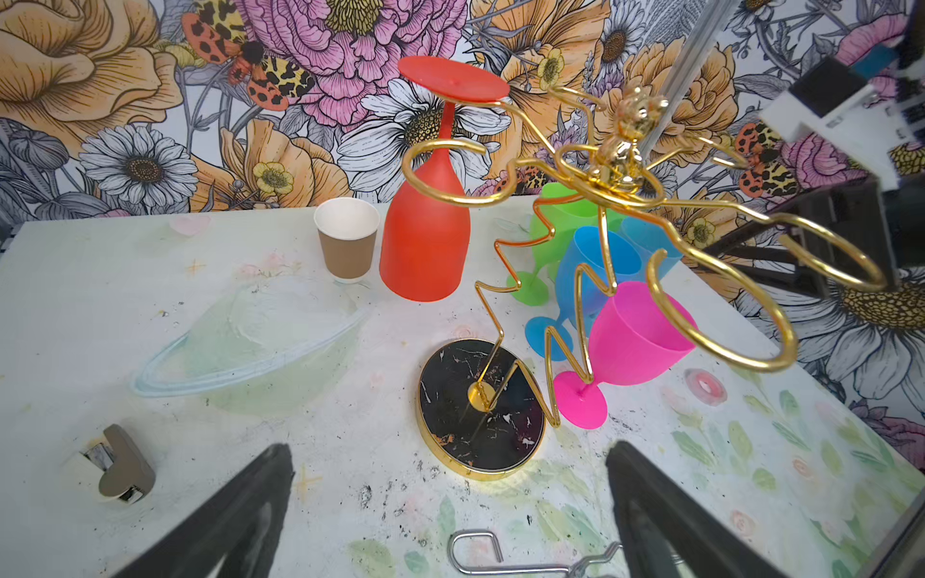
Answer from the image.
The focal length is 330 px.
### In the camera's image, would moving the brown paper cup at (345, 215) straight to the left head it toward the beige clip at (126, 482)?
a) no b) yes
b

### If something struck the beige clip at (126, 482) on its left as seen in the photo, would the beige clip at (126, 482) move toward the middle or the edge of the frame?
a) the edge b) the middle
b

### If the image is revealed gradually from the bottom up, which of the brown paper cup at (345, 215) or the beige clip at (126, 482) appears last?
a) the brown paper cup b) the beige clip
a

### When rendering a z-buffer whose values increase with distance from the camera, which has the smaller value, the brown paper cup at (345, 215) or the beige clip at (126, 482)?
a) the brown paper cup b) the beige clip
b

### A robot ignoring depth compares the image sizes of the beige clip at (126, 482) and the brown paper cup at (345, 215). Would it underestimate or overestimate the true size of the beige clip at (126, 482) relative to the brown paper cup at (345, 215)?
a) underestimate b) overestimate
b

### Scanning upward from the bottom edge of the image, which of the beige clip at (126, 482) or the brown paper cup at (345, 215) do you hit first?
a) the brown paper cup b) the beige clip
b

